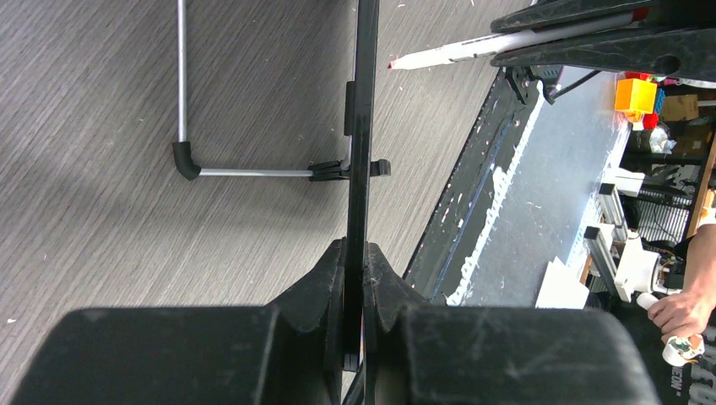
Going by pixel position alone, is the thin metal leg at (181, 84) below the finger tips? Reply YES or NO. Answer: NO
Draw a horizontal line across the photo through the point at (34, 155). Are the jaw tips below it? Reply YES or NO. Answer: YES
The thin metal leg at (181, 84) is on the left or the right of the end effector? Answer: left
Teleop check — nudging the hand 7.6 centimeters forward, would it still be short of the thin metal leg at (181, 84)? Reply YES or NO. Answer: YES
